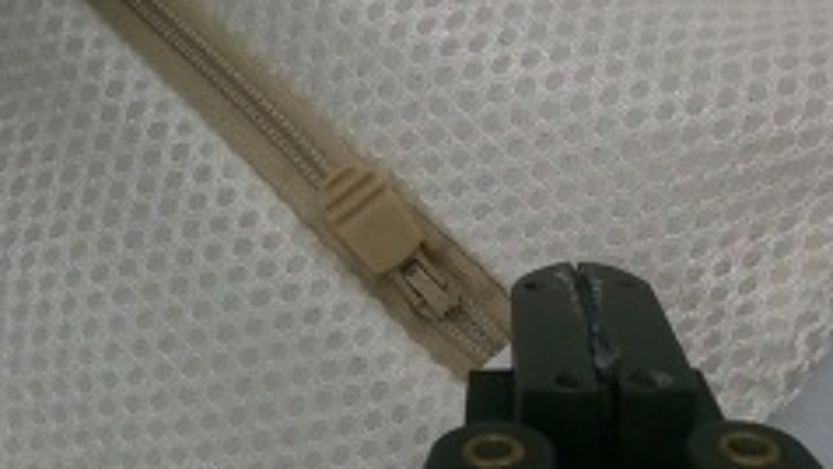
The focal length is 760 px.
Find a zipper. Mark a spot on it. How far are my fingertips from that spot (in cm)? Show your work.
Where the fingertips would meet: at (590, 366), depth ≈ 11.2 cm
Zipper: at (414, 267), depth ≈ 10.6 cm
Forward = object depth - fingertip depth = 10.6 - 11.2 = -0.6 cm
Right of the fingertips ≈ -2.5 cm
Down from the fingertips ≈ -1.4 cm
Straight-line distance = √(forward² + right² + down²) = √((-0.6)² + (-2.5)² + (-1.4)²) = 2.9 cm
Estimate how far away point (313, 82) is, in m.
0.121
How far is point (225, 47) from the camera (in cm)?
12.6
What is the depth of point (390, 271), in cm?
10.6
